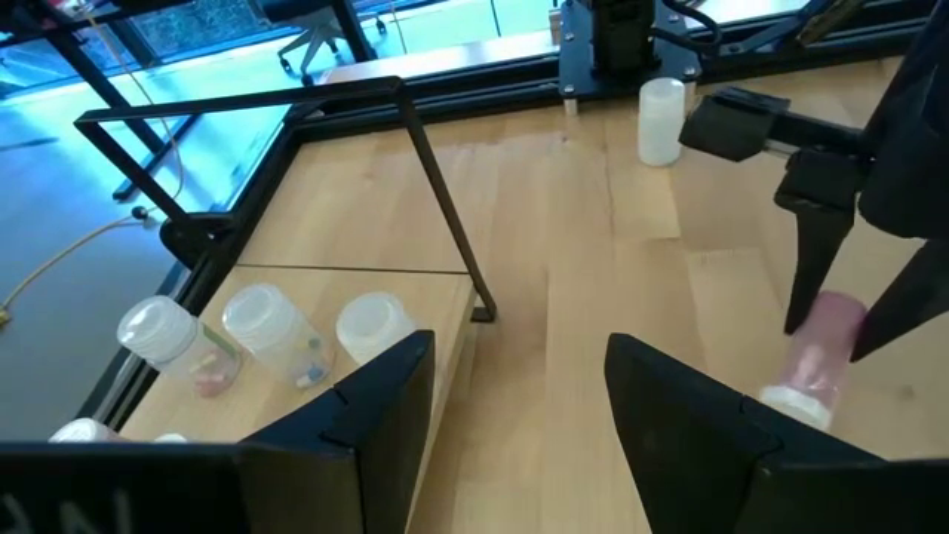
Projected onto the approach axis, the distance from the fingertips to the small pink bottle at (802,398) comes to 8.0 centimeters.
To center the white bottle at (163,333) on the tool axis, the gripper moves 18.0 centimeters left and 6.3 centimeters down.
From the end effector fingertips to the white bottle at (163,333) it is 23.2 centimeters.
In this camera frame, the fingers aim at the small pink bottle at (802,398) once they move down.
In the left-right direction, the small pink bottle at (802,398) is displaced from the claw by 13.1 centimeters right.
